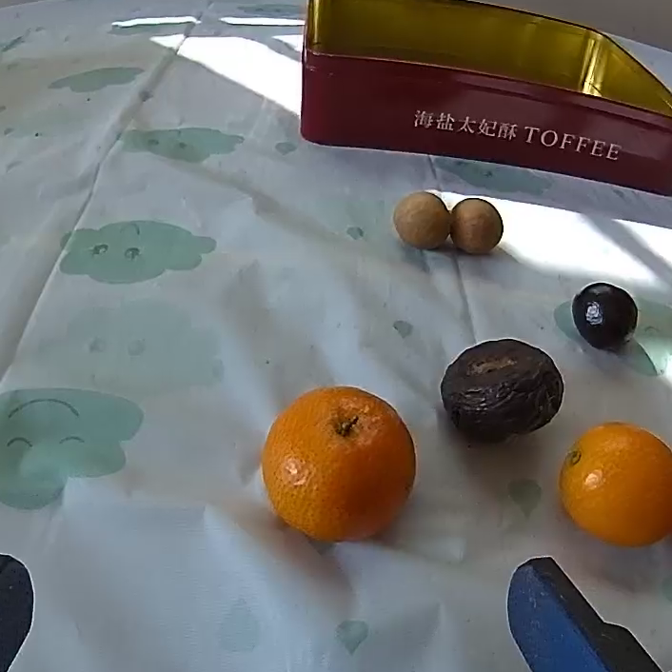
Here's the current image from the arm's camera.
1. With left and right reversed by mistake, which of the orange at (x=338, y=458) or the wrinkled dark fruit at (x=502, y=388) would be picked as 'the one on the right'? Answer in JSON.
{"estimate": "the orange"}
2. To move the orange at (x=338, y=458) onto the spot of the wrinkled dark fruit at (x=502, y=388) by the shortest path, which way does it go in the image, left or right? Answer in JSON.
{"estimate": "right"}
